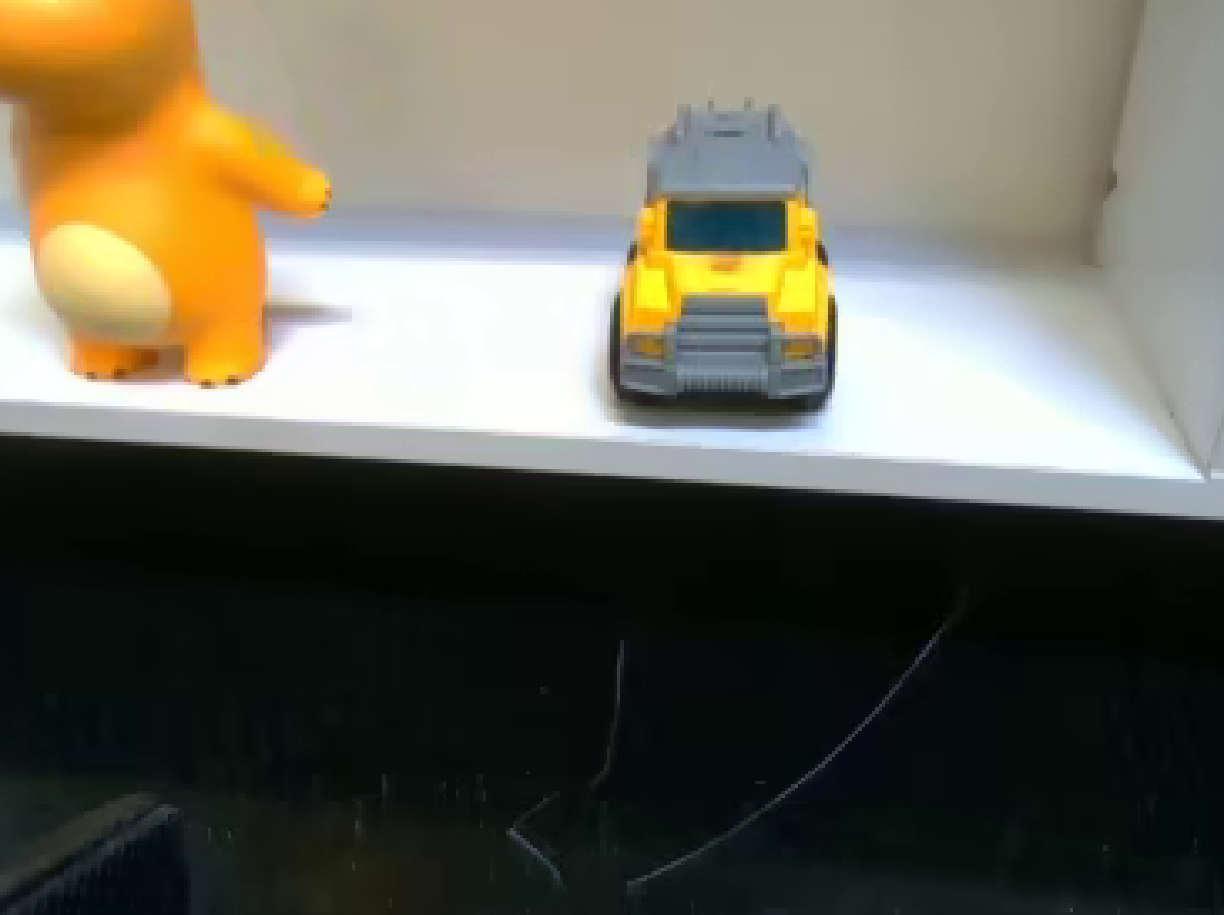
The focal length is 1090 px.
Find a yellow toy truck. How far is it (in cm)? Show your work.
Pixel: (722, 333)
Edges: (631, 251), (825, 259)
Apparent size = √((825 − 631)² + (259 − 251)²) = 194 px
True size ≈ 5.2 cm
Depth = focal length × true size / apparent size = 1090 × 5.2 / 194 = 29.2 cm
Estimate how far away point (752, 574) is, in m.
0.402
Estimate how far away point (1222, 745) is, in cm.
32.3
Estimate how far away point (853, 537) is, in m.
0.418
